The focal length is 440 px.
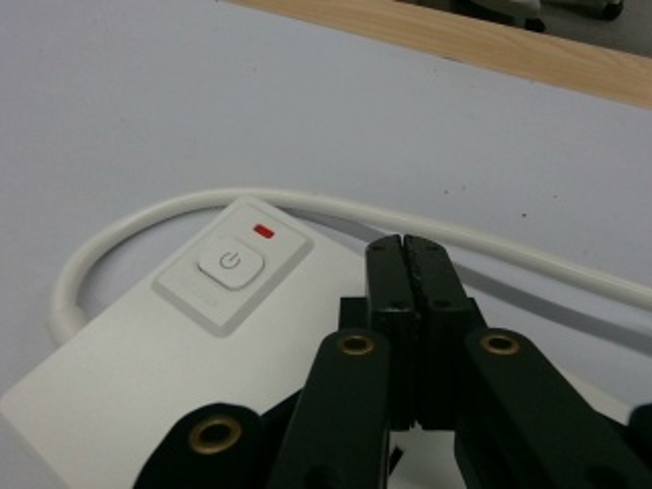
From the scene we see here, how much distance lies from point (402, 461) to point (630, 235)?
13.4 cm

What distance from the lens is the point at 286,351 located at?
4.36 inches

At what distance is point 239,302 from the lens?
0.119 metres

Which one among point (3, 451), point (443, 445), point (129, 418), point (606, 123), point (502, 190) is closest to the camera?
point (443, 445)

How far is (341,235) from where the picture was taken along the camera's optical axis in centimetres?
16.4

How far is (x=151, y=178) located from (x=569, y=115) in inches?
7.58

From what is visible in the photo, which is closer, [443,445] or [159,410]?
[443,445]

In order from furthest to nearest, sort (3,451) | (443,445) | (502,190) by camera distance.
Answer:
(502,190)
(3,451)
(443,445)

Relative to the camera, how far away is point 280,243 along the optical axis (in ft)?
0.427

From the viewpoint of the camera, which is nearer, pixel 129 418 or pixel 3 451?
pixel 129 418

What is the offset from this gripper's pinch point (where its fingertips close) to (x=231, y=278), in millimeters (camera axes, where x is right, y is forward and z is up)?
(-44, 12, -3)

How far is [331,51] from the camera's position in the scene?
247 millimetres

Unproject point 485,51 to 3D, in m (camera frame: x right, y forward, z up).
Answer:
(0.105, 0.281, 0.126)

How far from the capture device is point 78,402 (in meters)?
0.107

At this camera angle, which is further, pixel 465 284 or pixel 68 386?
pixel 465 284

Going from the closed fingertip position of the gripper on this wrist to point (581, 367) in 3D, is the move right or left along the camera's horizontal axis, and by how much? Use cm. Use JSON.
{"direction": "right", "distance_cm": 5.9}

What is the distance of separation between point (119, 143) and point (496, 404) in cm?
19.8

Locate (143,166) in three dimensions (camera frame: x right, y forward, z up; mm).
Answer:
(-77, 194, 33)

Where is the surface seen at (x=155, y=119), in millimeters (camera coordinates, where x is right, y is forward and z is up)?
(-79, 214, 59)

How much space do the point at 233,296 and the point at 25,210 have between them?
0.372 ft

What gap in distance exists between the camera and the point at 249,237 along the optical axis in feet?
0.435

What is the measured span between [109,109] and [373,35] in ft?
0.571

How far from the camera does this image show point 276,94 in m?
0.223

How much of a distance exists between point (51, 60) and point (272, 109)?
0.132 meters

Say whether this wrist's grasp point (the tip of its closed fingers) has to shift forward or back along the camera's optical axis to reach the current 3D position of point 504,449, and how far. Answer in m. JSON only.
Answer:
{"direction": "back", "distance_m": 0.056}

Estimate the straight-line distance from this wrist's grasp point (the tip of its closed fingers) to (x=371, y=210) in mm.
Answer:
48

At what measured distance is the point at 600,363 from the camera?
0.128m
